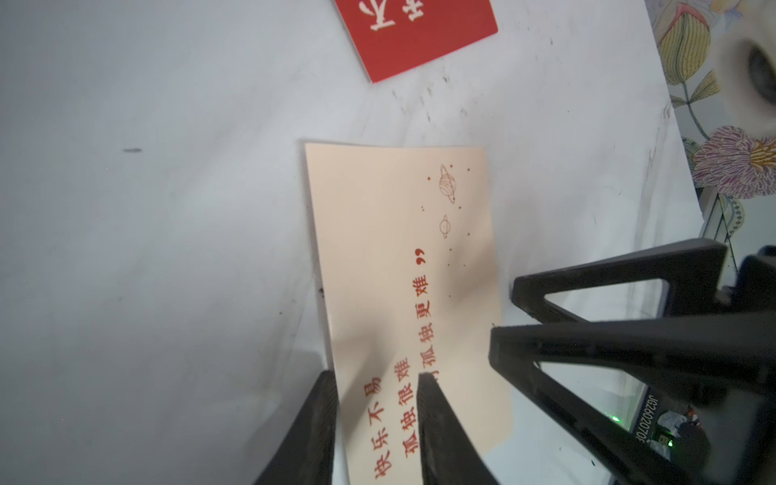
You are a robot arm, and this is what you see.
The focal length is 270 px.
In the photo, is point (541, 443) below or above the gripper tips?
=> below
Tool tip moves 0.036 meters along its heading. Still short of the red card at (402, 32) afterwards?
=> yes
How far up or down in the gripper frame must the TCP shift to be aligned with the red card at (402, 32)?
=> 0.109 meters up
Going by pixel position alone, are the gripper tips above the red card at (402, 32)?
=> no
